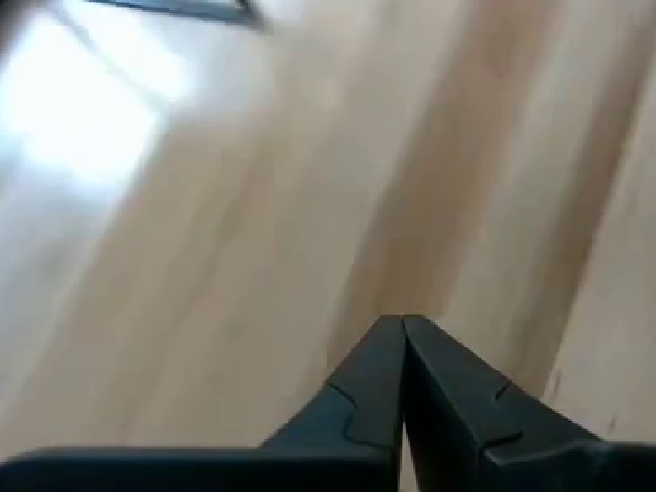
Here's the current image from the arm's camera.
Tell me the distance between the camera and the spot at (212, 81). [m] Roughly is fine. -> 0.29 meters.
Next, the distance between the spot at (608, 123) and the spot at (584, 273). [m] Roughly is fine. -> 0.07 meters.
What's farther from the viewpoint: the spot at (584, 273) or the spot at (38, 193)? -> The spot at (38, 193).
Is the spot at (608, 123) in front of the spot at (113, 236), as seen from the camera? -> Yes.
In this picture, how far from the camera is the spot at (567, 205)? [m] Roughly is fine. -> 0.20 meters.
